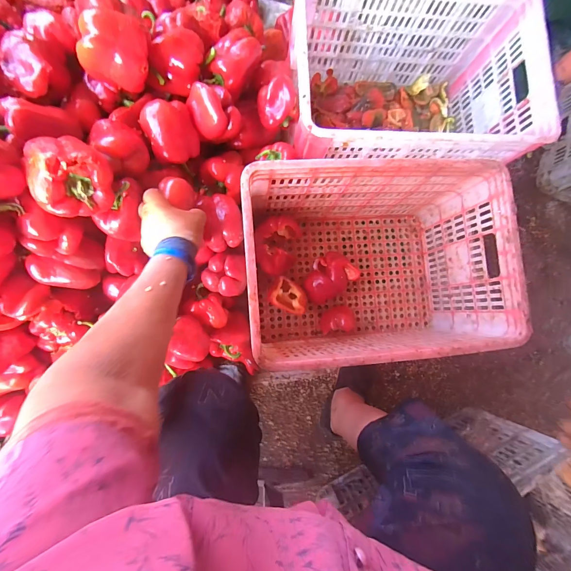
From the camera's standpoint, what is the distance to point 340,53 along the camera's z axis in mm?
747

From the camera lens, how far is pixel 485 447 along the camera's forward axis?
2.183 ft

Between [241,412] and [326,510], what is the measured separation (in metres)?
0.13

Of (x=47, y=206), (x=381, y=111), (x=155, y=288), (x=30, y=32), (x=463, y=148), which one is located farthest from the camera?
(x=381, y=111)

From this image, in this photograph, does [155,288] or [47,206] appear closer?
[155,288]

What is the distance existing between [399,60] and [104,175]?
78.6cm

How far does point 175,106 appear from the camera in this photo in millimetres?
501

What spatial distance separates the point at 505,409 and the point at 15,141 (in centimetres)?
121.9

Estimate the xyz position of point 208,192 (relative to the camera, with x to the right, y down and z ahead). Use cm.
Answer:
(-15.5, -18.7, 59.6)

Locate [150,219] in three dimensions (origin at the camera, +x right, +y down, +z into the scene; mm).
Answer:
(-199, -97, 437)

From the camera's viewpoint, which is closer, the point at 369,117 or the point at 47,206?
the point at 47,206

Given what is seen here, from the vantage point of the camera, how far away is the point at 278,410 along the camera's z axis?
2.505ft

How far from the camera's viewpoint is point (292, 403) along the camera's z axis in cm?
76.8

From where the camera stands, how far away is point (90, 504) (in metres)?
0.17

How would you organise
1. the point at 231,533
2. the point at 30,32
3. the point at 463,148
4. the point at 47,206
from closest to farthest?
the point at 231,533 < the point at 47,206 < the point at 30,32 < the point at 463,148

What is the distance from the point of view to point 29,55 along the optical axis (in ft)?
1.48

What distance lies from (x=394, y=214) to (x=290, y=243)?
29.2cm

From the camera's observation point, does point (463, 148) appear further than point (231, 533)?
Yes

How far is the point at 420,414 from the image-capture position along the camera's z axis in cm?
50.6

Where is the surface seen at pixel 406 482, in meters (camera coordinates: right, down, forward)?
(0.157, 0.256, 0.387)

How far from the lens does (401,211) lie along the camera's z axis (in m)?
0.78

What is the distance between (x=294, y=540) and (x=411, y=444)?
272mm

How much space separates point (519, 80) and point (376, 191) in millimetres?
393
